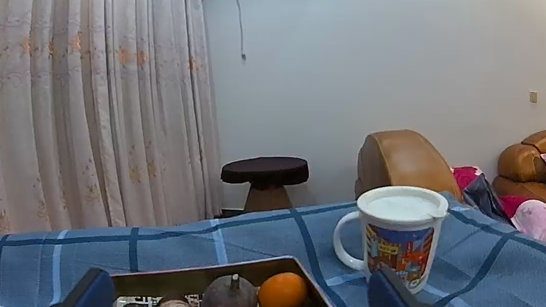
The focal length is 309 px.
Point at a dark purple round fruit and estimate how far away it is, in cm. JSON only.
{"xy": [230, 302], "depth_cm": 25.0}
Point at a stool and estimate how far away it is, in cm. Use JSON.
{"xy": [265, 179], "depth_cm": 205.3}
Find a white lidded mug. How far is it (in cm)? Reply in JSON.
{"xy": [396, 237], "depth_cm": 25.7}
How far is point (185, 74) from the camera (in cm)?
220.1
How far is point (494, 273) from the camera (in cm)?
22.6
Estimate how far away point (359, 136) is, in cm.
231.4
